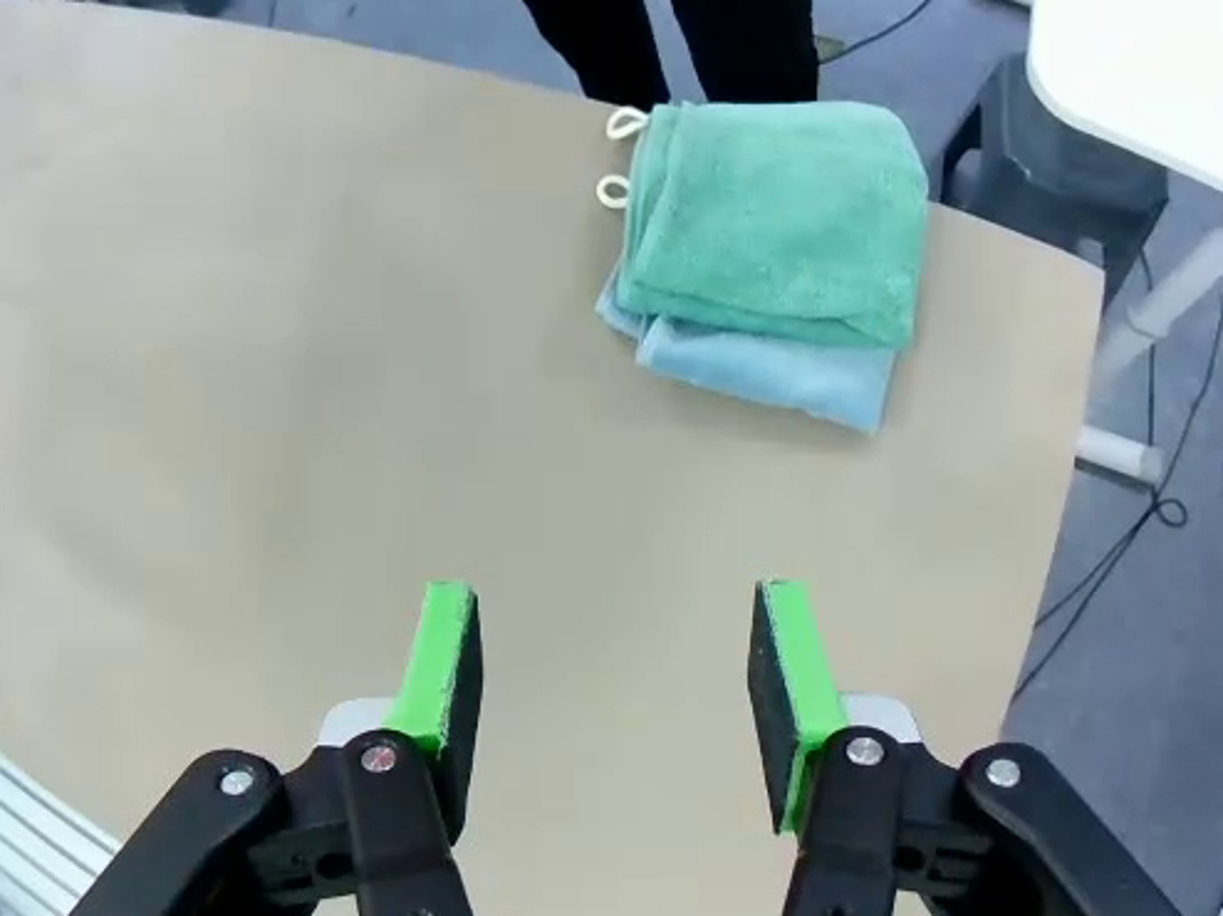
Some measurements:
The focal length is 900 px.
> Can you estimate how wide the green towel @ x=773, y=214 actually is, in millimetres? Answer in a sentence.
The real-world width of the green towel @ x=773, y=214 is close to 183 mm.
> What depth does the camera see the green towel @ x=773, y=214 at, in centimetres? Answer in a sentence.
The camera sees the green towel @ x=773, y=214 at a depth of 52.3 cm.
